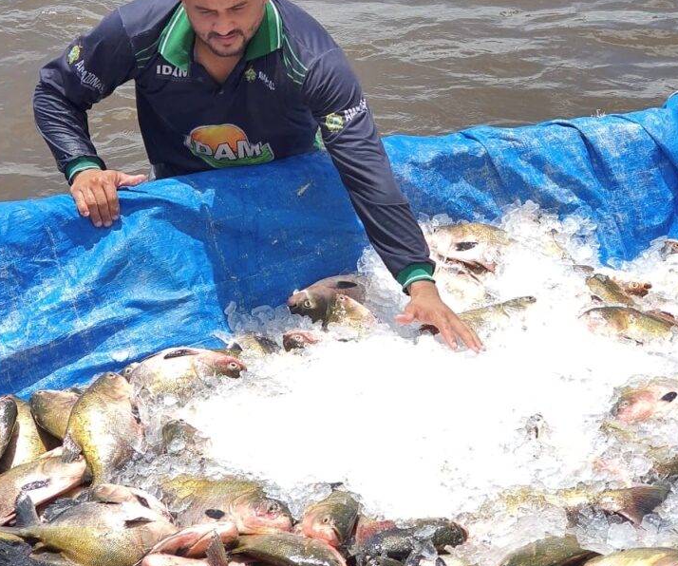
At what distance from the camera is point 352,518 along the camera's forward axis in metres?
3.28

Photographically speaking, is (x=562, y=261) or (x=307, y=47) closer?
(x=307, y=47)

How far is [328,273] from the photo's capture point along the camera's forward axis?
497cm

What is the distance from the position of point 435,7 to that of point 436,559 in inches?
271

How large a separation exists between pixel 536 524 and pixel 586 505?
0.86 ft

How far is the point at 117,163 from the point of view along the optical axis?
699 cm

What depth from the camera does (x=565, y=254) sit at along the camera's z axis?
5117 mm

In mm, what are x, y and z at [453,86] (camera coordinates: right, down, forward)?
(917, -1572, 7869)

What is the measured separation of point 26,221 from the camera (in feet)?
13.9

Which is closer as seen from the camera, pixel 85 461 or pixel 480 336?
pixel 85 461

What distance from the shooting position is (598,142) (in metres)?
5.39

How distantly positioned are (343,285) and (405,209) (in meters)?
0.72

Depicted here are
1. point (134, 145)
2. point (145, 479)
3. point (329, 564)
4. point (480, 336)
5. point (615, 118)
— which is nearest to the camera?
point (329, 564)

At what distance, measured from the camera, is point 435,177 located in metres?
5.17

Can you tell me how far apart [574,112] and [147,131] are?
160 inches

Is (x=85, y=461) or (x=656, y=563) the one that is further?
(x=85, y=461)

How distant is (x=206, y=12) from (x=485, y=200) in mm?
2051

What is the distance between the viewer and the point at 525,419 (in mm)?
3919

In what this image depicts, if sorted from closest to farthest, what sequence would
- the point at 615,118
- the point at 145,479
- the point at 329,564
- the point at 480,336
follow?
1. the point at 329,564
2. the point at 145,479
3. the point at 480,336
4. the point at 615,118

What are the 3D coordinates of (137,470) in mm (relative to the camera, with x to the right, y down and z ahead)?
(-749, 696, 3646)

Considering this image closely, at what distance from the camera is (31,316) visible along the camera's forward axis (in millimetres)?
4254

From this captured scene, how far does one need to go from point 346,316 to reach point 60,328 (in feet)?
4.18

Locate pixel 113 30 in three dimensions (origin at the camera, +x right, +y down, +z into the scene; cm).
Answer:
(-96, -107, 416)
